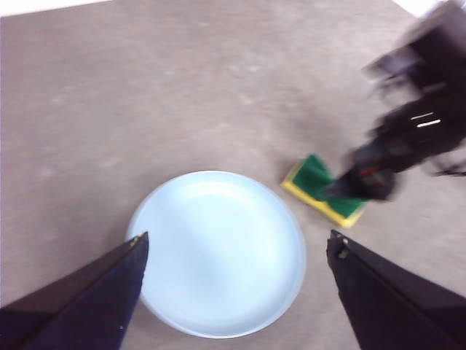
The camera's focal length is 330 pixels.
Operator: How far must the fingertips go to be at the plate seen at (219, 251), in cm? Reply in plain English.
Robot: That's about 27.8cm.
Operator: Relative to the hand, does the cloth seen at (317, 186) fall on the left or right? Reply in plain English.
Robot: Right, I think.
Operator: If the gripper moves 65cm in the direction it points, is it still short of the cloth seen at (317, 186), or not? Write 1 for yes and 0 for no.
Robot: 0
